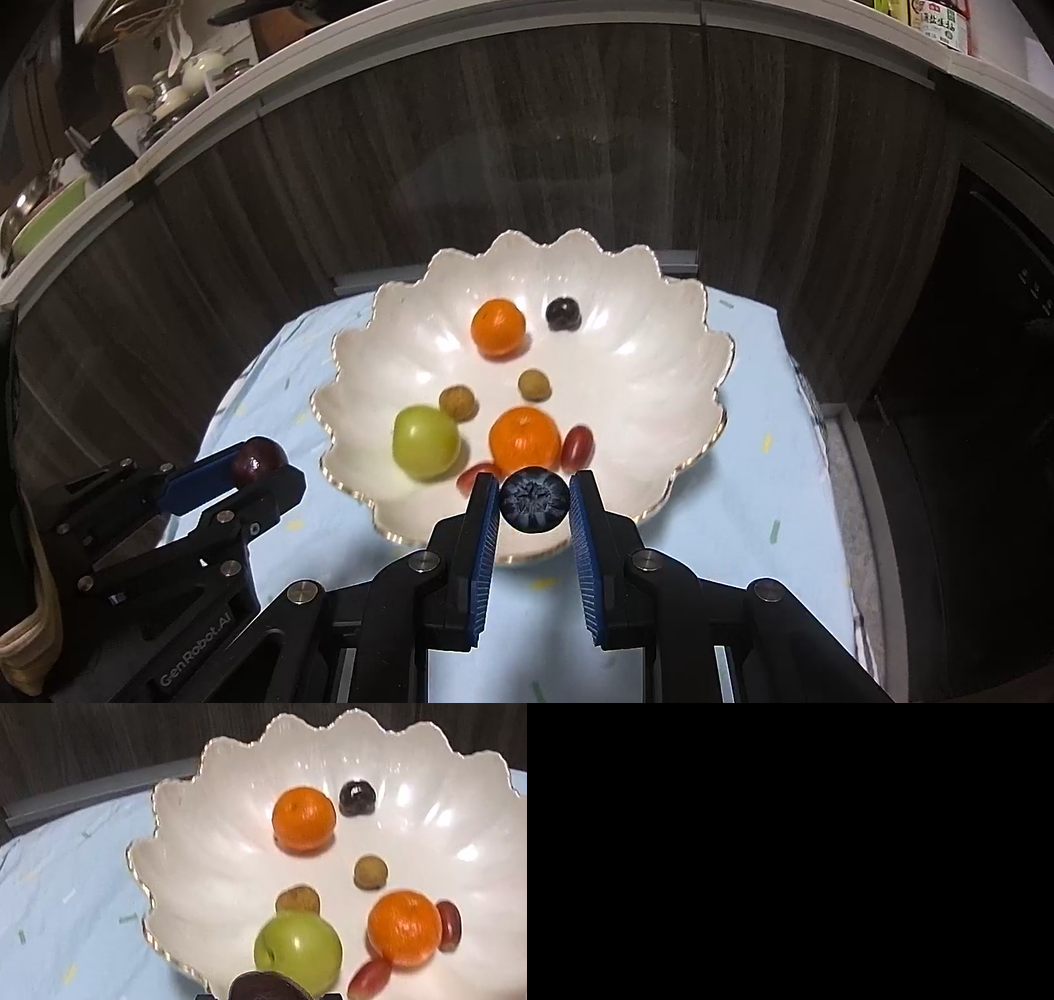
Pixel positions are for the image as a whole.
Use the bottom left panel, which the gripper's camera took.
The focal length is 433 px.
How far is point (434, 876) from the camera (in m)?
0.301
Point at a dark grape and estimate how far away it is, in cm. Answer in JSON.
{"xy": [358, 796], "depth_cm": 33.2}
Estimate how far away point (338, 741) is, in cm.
34.0
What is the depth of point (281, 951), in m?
0.222
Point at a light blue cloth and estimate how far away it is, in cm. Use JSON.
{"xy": [39, 953], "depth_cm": 28.3}
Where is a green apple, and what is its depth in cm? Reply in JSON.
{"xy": [298, 951], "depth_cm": 22.0}
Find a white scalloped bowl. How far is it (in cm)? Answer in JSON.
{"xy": [496, 840], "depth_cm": 28.9}
